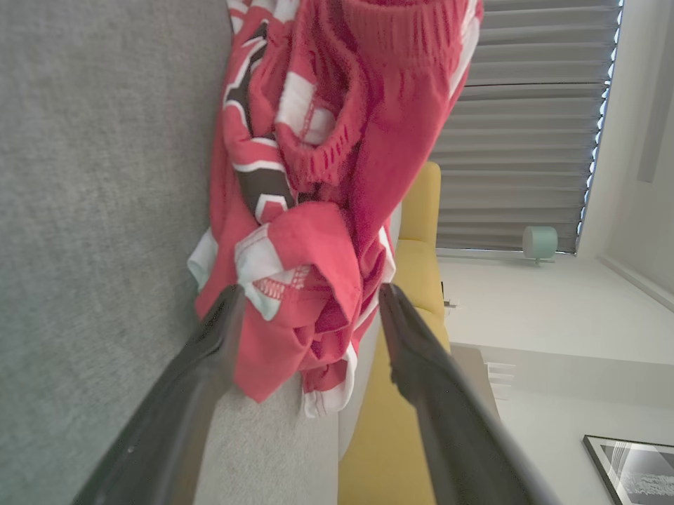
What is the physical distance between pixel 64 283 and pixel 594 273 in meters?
3.778

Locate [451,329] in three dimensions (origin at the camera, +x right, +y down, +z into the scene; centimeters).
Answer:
(70.4, 47.6, 214.9)

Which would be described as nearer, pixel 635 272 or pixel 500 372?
pixel 500 372

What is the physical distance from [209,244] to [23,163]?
0.213 feet

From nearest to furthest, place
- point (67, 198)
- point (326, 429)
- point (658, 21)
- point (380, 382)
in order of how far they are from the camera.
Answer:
point (67, 198), point (326, 429), point (380, 382), point (658, 21)

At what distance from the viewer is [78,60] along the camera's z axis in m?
0.094

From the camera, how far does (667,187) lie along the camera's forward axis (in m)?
2.709

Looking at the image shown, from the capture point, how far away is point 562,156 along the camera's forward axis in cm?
331.0

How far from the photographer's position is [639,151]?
3047 millimetres

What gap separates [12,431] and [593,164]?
13.369 ft

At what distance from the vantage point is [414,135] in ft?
0.417

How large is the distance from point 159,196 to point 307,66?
0.237 ft

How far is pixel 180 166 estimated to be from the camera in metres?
0.135

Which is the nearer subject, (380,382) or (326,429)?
(326,429)

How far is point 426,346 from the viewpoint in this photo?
7.8 cm

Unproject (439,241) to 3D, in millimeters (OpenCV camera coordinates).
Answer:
(1079, -112, 3748)

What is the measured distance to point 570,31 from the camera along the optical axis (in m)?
3.004

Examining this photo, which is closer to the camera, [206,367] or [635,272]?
[206,367]

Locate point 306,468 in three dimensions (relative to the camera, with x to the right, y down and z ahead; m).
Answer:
(-0.029, 0.209, 0.317)

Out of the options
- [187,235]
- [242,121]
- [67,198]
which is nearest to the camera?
[67,198]

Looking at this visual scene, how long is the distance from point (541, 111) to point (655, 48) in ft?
2.957

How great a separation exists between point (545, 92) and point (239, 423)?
384.8 centimetres

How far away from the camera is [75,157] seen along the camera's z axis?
0.094 m
